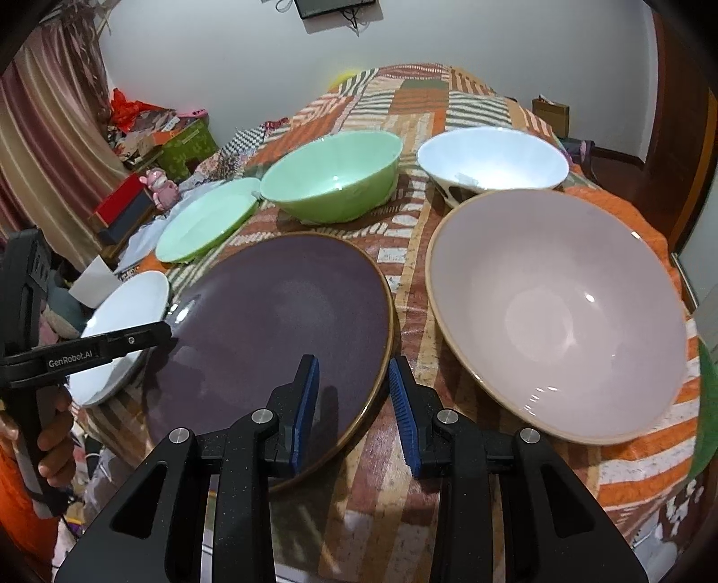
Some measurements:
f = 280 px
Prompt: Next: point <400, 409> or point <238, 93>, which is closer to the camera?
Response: Point <400, 409>

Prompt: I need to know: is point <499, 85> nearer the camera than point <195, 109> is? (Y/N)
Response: Y

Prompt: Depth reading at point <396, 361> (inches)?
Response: 4.2 in

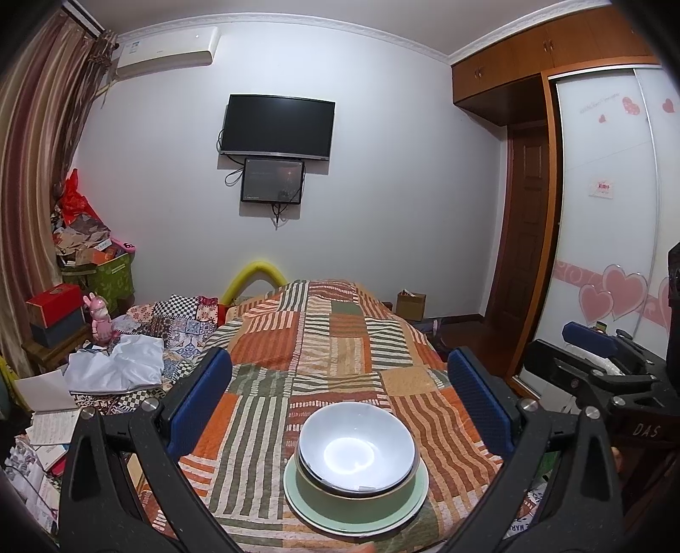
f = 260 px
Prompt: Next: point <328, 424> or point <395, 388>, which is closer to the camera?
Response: Point <328, 424>

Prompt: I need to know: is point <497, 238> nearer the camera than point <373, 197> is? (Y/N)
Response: N

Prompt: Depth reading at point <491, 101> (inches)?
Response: 59.7 in

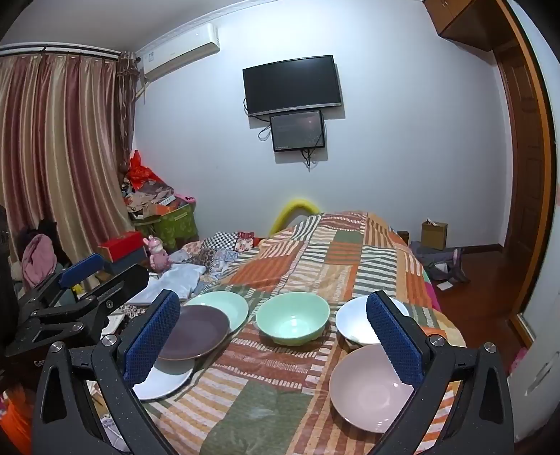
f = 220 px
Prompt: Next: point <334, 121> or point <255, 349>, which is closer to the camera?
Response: Point <255, 349>

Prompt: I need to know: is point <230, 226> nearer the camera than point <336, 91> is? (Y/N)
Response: N

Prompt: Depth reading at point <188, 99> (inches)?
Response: 66.4 in

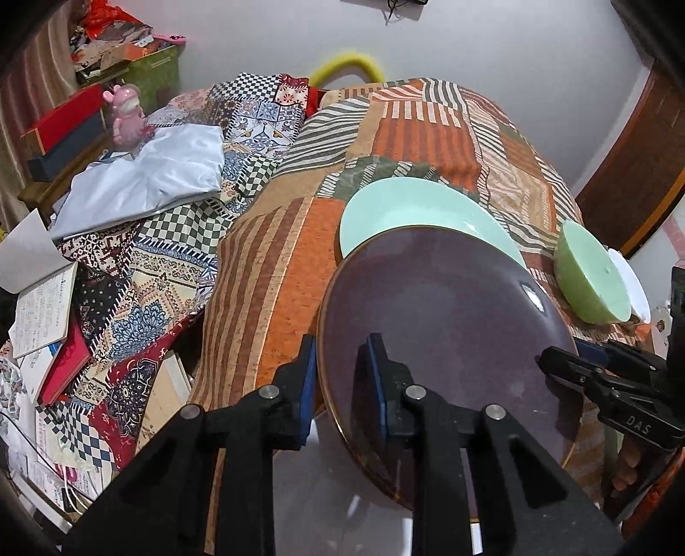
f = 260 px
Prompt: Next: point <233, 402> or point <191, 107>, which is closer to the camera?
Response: Point <233, 402>

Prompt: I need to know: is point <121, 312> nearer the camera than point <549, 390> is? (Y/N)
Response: N

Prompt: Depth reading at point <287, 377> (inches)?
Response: 3.4 in

